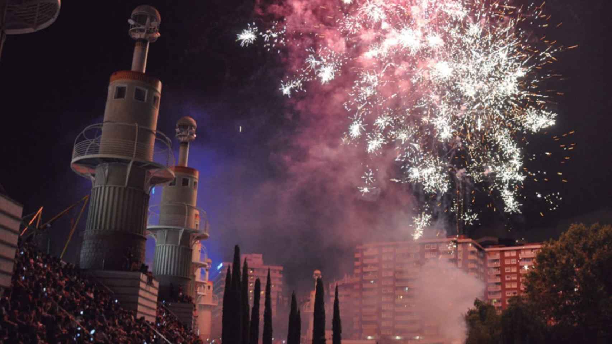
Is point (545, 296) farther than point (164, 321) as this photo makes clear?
Yes

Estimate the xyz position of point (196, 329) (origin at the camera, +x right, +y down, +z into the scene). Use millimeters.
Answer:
(-9371, 13525, 52531)

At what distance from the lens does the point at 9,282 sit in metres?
17.6

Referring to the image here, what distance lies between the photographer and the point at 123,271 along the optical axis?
2997cm

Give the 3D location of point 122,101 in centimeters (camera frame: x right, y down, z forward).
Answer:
(-987, -382, 3300)

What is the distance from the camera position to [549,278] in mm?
54969

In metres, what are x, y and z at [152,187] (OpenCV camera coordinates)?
(-8.99, 0.89, 35.81)

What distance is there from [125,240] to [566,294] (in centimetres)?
3965

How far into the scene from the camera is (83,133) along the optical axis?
32094mm

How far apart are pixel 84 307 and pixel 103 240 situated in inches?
353

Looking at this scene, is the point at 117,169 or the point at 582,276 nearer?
the point at 117,169

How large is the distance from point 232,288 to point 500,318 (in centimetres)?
2500

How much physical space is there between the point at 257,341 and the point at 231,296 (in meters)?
7.50

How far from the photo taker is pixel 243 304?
146ft

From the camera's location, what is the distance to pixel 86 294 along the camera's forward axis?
24.5 m

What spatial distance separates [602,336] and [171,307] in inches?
1381

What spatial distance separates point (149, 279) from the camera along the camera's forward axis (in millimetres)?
32219

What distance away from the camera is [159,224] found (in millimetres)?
47250

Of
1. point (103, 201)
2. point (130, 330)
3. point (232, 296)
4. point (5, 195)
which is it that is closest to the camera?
point (5, 195)

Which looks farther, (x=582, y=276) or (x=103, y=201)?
(x=582, y=276)

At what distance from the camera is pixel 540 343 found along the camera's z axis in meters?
50.3

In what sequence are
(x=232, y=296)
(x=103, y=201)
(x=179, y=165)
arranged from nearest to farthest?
(x=103, y=201) < (x=232, y=296) < (x=179, y=165)

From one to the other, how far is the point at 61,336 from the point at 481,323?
55.7 m
